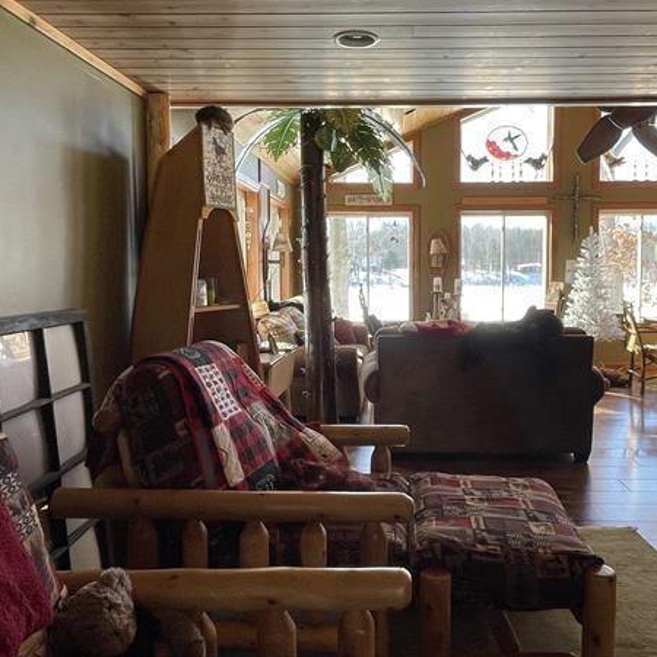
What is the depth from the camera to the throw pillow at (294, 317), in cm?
632.0
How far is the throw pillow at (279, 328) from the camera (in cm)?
545.3
